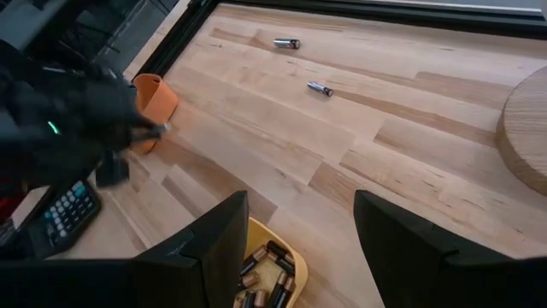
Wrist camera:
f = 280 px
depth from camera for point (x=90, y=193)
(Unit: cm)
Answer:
56.1
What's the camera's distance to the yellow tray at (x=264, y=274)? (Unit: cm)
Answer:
33.6
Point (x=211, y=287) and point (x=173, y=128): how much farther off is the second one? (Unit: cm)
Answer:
48.3
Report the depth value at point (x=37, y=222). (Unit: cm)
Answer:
56.6
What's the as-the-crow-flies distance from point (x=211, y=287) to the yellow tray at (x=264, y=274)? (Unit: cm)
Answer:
29.4
